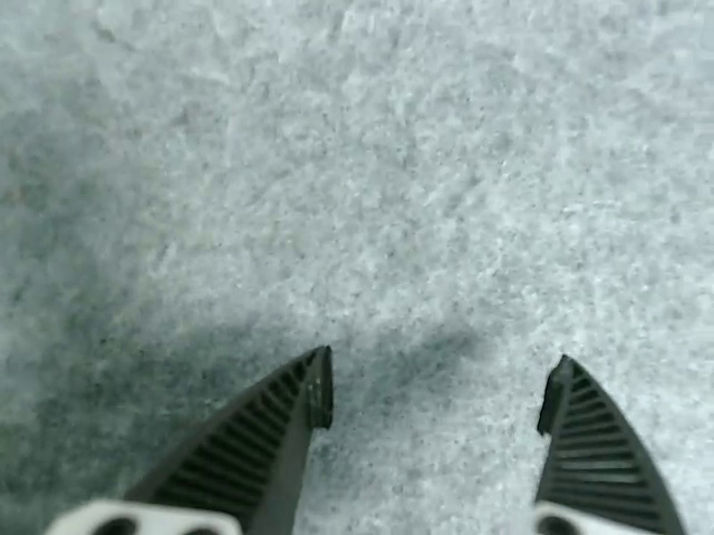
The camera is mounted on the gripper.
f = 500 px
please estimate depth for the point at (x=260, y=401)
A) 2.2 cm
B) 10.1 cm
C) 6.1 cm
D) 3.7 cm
B)
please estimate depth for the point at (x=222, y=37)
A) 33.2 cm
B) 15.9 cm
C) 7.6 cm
B)
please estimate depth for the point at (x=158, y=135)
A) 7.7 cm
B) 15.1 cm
B)
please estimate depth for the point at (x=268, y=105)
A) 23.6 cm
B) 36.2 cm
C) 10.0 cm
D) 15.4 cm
D)
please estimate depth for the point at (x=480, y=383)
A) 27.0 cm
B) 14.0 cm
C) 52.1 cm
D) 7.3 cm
B)
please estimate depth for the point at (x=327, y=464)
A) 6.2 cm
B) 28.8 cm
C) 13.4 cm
C)
